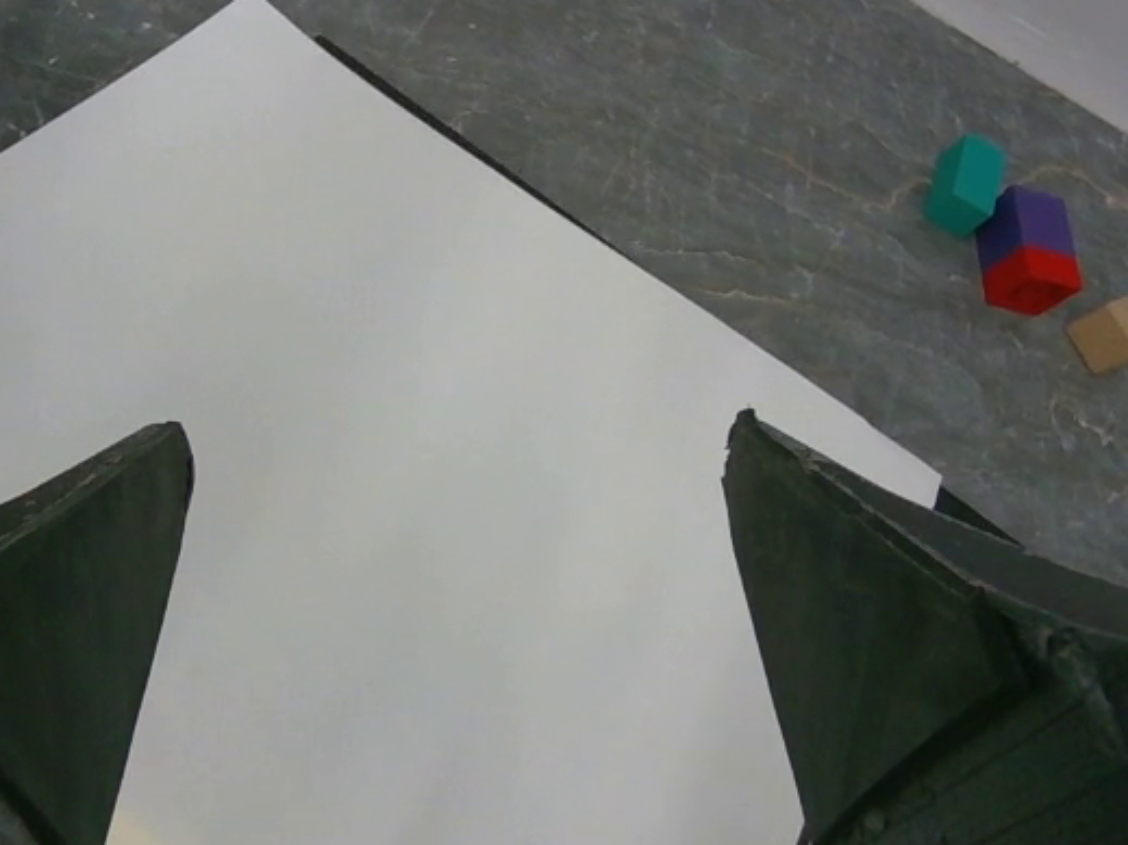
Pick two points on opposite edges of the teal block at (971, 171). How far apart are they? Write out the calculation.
Actual span ≈ 5.5 cm
Endpoints: (947, 229), (985, 138)
Span in pixels = sqrt((985 - 947)^2 + (229 - 138)^2) = 99 px
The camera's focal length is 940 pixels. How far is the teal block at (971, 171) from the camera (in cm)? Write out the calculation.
Distance = focal length * actual span / span in pixels = 940 * 5.5 / 99 = 52.2 cm
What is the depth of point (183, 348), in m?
0.388
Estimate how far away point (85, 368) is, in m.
0.375
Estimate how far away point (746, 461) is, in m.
0.138
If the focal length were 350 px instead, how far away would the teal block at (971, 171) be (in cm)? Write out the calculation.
Distance = focal length * actual span / span in pixels = 350 * 5.5 / 99 = 19.4 cm
